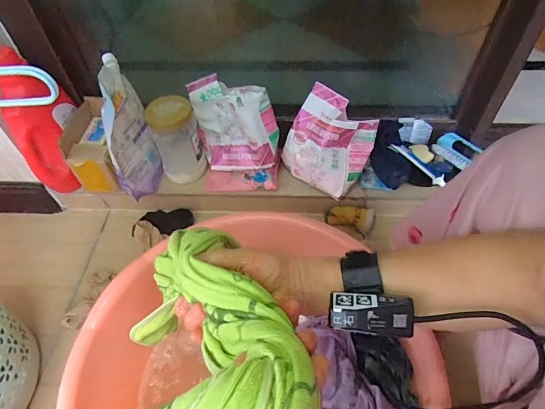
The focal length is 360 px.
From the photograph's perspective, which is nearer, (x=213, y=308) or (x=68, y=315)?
(x=213, y=308)

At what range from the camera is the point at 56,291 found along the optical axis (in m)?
0.756

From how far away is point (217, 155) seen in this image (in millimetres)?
832

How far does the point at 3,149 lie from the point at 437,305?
0.845 meters

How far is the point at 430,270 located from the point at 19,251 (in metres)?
0.883

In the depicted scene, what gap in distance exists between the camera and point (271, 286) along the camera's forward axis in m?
0.349

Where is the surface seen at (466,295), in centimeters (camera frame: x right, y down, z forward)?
(16.7, 7.9, 31.0)

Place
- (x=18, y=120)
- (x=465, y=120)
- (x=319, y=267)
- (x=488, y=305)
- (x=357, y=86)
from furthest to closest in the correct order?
(x=357, y=86) > (x=465, y=120) > (x=18, y=120) > (x=319, y=267) > (x=488, y=305)

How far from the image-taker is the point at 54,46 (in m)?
0.733

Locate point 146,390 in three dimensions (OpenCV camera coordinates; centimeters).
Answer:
(-20.6, 30.4, 58.6)

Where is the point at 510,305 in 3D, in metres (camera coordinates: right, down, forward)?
(0.197, 0.084, 0.297)

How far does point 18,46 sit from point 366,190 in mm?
782

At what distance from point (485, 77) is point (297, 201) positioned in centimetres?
45.7

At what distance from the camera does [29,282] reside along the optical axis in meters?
0.775

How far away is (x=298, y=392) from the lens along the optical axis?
21.8 centimetres

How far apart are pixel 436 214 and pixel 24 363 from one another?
0.712m

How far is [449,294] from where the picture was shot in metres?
0.315

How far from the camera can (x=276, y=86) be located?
1.257m

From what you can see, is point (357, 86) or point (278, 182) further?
point (357, 86)

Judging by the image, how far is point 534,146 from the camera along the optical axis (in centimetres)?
35.1

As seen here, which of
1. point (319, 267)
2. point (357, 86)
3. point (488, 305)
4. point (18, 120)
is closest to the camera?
point (488, 305)

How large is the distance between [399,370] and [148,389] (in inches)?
15.62

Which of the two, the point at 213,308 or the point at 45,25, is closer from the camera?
the point at 213,308
